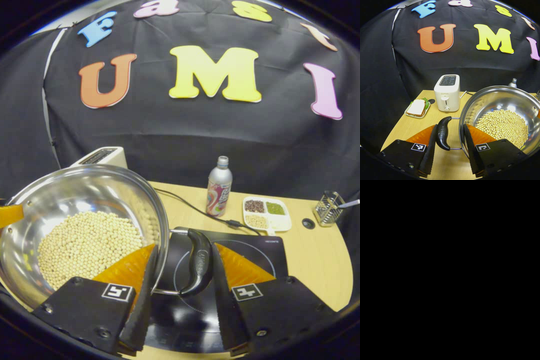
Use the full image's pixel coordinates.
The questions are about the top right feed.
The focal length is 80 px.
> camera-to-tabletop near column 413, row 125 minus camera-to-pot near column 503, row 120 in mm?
179
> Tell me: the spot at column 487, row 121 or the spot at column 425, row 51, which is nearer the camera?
spot at column 487, row 121
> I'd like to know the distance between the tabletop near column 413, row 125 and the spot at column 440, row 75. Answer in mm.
470
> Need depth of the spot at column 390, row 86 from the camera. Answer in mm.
544
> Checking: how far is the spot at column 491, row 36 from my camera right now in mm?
441
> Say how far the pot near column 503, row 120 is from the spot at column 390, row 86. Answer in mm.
767
